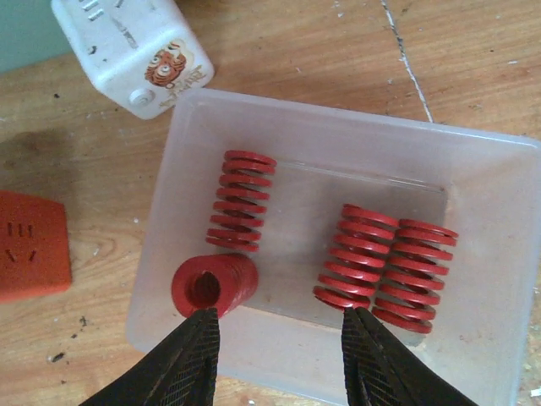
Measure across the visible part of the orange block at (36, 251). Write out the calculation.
Physical span: about 5.8 cm
Edges: (36, 196), (36, 296)
Apparent span = 296 - 196 = 100 px
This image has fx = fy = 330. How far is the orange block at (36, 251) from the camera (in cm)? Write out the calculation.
Distance = focal length * physical span / apparent span = 330 * 5.8 / 100 = 19.1 cm
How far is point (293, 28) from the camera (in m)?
0.21
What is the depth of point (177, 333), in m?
0.07
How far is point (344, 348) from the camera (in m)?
0.09
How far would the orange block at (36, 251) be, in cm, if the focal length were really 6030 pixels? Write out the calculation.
Distance = focal length * physical span / apparent span = 6030 * 5.8 / 100 = 349.7 cm
